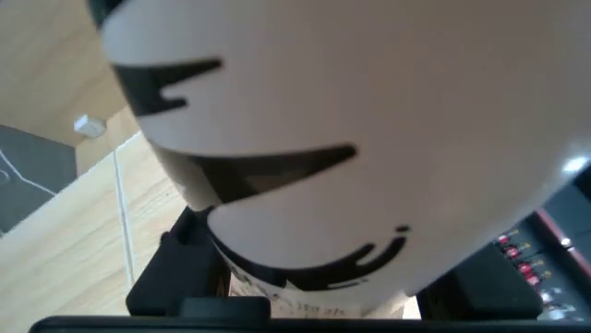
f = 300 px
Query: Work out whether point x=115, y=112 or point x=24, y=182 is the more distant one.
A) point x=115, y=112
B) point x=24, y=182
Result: A
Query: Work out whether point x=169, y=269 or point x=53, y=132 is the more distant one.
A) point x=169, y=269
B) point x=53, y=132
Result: B
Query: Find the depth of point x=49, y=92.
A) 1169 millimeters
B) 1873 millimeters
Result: A
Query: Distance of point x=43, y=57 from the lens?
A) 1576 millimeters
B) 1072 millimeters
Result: B
